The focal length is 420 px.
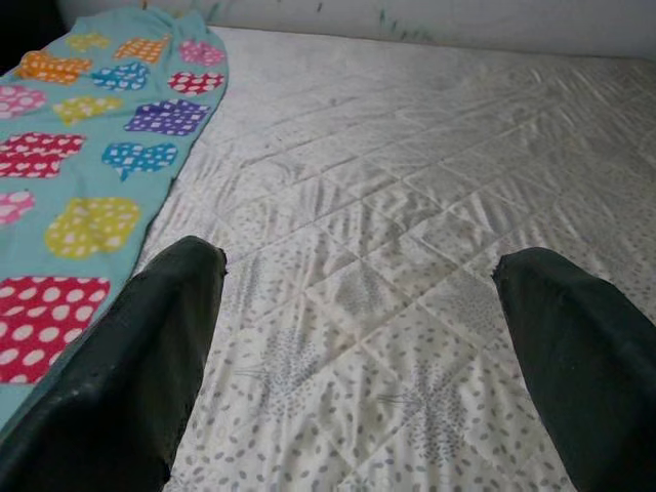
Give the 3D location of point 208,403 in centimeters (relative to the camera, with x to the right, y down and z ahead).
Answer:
(-11.6, 15.6, 40.6)

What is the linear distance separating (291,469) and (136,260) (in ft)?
1.06

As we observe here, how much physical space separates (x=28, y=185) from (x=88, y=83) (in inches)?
14.03

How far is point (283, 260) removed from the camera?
1.797ft

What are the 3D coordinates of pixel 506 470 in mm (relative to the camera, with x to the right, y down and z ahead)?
(161, 205, 374)

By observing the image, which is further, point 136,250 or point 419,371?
point 136,250

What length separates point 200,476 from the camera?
1.179ft

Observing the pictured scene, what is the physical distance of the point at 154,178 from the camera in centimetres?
66.1

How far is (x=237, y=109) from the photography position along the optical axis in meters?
0.85

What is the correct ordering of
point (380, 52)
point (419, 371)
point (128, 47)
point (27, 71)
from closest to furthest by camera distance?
point (419, 371), point (27, 71), point (128, 47), point (380, 52)

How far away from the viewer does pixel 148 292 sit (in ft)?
0.23

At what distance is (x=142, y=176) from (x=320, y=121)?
1.162ft

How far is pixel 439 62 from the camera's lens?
110.9 centimetres

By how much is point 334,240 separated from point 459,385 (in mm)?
248

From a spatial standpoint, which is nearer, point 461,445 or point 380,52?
point 461,445

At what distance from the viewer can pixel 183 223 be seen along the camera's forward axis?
1.940 ft

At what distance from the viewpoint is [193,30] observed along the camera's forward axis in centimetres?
111.5

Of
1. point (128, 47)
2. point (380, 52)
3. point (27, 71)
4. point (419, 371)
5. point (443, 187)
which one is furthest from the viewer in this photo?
point (380, 52)

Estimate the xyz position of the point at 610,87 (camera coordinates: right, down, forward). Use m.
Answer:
(0.710, -0.392, 1.042)

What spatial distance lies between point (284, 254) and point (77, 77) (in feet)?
2.30

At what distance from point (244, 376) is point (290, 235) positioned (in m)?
0.22

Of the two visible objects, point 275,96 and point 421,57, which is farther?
point 421,57

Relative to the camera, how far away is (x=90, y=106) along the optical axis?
81.5 cm
